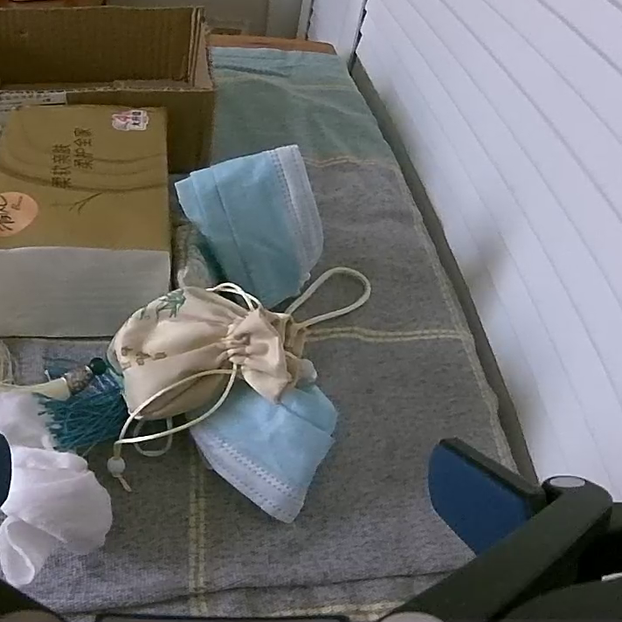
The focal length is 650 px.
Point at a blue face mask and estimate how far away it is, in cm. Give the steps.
Location: (252, 208)
Endpoints: (208, 247), (317, 211)
Size in the image = √((317 - 208)² + (247 - 211)²) = 115 px
Physical size ≈ 5.4 cm
Depth = focal length × physical size / size in the image = 650 × 5.4 / 115 = 30.5 cm
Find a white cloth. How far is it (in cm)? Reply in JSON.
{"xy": [58, 504], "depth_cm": 22.0}
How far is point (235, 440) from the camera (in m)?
0.257
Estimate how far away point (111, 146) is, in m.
0.337
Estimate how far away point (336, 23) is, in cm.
84.4
